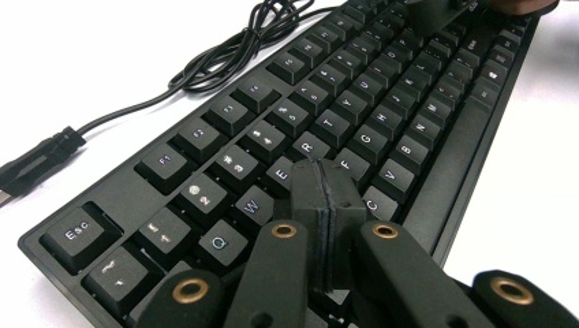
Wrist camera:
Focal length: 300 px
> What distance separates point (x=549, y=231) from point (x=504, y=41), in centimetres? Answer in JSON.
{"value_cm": 14.4}
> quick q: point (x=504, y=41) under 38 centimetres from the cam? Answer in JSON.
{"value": true}
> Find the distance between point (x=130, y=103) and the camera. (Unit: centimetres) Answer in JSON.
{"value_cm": 16.1}
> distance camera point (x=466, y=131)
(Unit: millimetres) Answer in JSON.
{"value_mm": 159}
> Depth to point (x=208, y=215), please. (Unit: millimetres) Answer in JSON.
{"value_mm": 111}
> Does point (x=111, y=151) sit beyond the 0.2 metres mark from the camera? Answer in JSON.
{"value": false}
